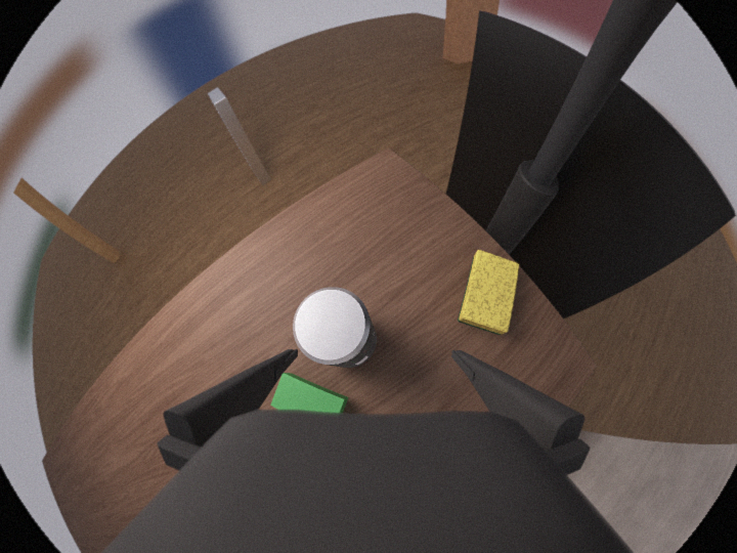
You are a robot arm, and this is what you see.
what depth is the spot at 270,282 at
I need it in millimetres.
Roughly 373 mm from the viewpoint.
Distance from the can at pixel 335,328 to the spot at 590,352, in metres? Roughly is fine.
Best guess: 1.38 m.
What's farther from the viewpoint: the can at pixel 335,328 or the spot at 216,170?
The spot at 216,170 is the more distant one.
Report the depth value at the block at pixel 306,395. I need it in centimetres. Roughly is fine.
28 cm.
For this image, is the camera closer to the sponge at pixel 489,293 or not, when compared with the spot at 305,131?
Yes
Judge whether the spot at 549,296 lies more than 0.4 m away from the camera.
Yes
